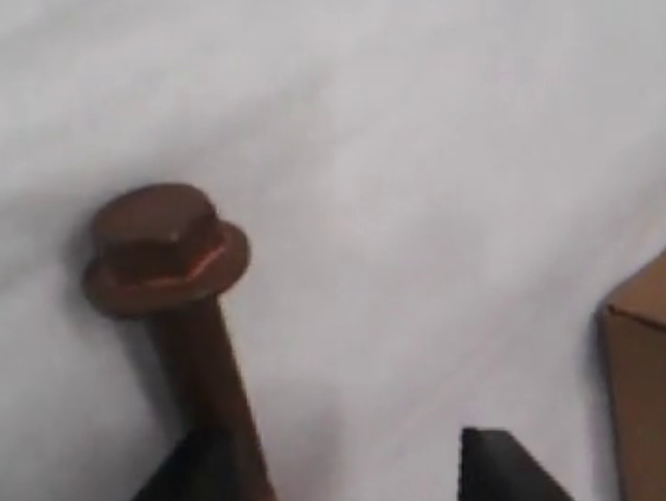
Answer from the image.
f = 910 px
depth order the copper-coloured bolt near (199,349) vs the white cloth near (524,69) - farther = white cloth
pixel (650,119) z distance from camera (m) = 0.179
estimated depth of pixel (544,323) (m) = 0.174
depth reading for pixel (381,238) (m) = 0.145
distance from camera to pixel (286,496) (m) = 0.145
